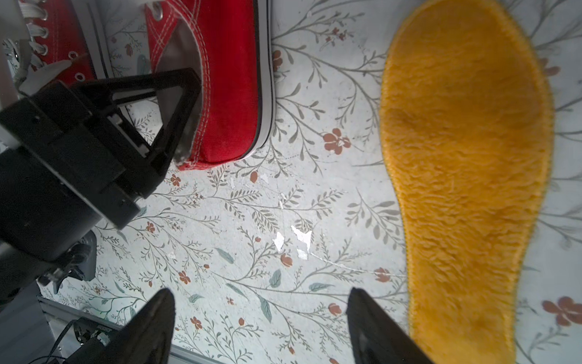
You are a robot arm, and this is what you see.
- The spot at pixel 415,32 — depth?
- 5.6 in
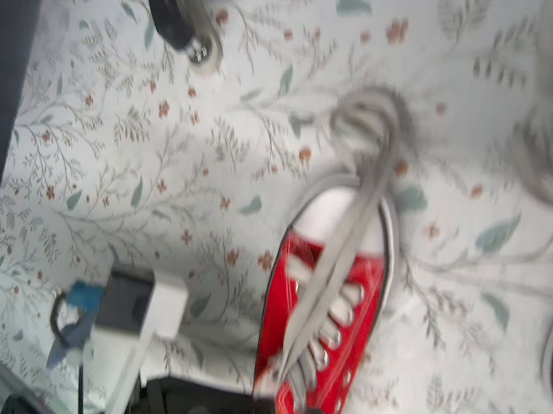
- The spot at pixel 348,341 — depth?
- 8.7 in
